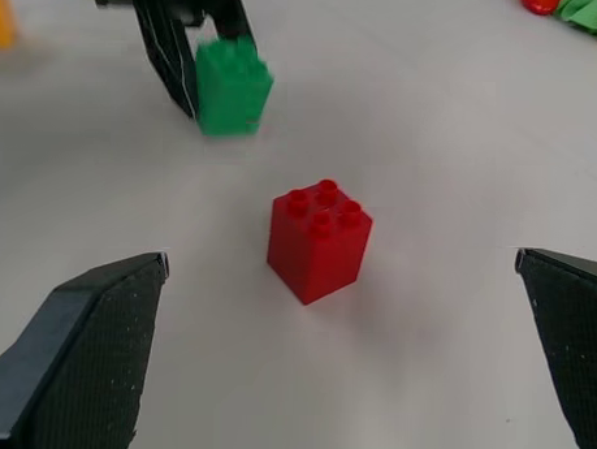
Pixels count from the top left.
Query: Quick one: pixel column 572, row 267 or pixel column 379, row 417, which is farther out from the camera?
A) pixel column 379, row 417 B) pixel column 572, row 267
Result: A
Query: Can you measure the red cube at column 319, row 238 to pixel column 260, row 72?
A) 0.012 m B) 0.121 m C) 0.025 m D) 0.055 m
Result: B
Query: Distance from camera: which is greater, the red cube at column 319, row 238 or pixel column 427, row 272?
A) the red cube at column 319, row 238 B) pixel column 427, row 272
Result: B
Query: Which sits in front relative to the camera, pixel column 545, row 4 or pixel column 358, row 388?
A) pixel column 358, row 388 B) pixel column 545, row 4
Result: A
